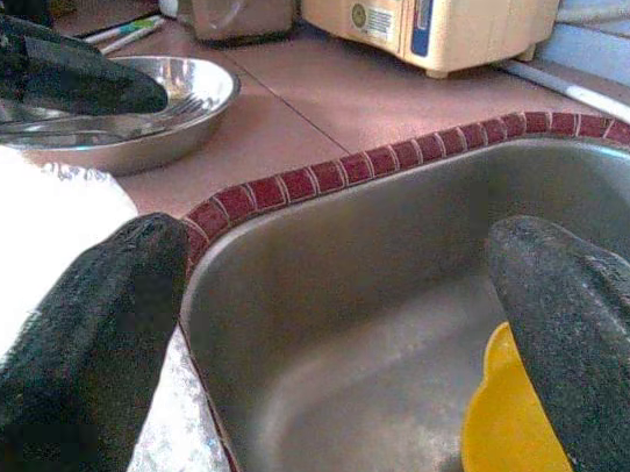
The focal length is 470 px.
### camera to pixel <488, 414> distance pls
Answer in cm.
27.0 cm

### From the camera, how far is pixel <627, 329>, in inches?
2.5 in

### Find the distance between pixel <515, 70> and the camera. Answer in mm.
389 mm

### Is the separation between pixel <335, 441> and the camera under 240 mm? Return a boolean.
false

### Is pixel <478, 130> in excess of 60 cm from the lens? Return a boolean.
false

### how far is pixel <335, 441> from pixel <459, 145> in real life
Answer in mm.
211 mm

